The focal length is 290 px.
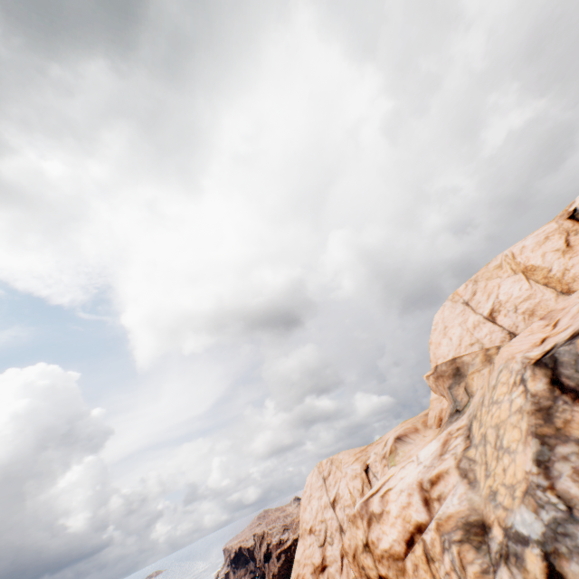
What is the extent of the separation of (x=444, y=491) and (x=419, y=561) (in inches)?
137

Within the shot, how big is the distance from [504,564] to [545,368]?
7383 mm

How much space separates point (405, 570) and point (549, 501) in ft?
31.9

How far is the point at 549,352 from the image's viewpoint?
39.8 ft

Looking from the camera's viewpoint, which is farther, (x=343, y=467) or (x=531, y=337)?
(x=343, y=467)

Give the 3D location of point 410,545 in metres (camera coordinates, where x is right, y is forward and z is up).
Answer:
(6.54, 15.68, -13.84)

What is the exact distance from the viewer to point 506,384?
13.7 metres

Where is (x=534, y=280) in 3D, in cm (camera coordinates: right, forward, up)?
(2396, 2834, 84)

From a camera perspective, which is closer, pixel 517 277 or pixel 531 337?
pixel 531 337

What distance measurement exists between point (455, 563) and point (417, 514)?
11.9 feet

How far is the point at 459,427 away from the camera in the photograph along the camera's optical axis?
17422mm

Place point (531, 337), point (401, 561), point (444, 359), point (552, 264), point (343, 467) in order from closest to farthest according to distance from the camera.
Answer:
point (531, 337) → point (401, 561) → point (552, 264) → point (444, 359) → point (343, 467)

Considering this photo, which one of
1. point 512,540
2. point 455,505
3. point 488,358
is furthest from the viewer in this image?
point 488,358

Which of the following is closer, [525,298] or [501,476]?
[501,476]

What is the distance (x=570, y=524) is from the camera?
9.05 meters

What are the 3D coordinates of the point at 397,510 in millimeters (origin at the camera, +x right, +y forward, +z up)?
(6255, 16750, -12798)

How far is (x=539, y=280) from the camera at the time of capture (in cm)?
2750

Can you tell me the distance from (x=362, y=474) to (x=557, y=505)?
36220mm

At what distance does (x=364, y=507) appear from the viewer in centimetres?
1847

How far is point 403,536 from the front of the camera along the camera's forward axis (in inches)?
632

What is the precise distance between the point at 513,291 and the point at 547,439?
2591 cm

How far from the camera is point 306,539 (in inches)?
1940

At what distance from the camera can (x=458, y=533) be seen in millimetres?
12656
